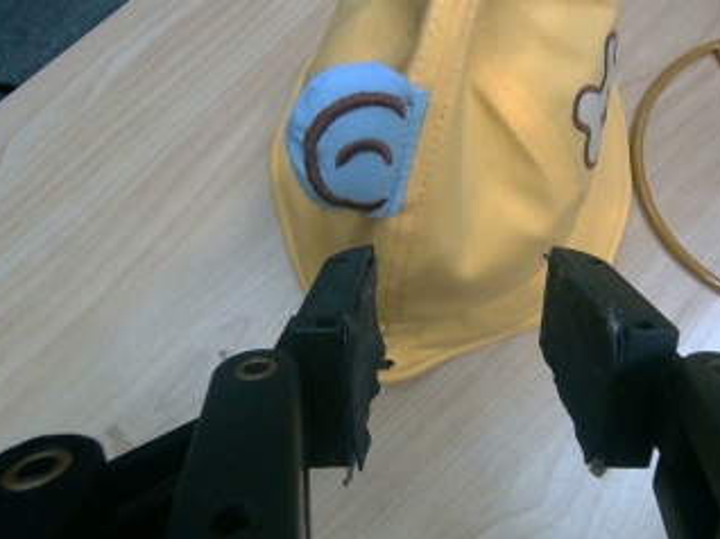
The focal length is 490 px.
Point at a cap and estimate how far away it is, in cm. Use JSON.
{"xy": [451, 161], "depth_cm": 15.5}
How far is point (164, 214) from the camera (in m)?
0.26
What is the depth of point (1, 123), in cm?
27.5
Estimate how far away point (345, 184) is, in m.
0.14
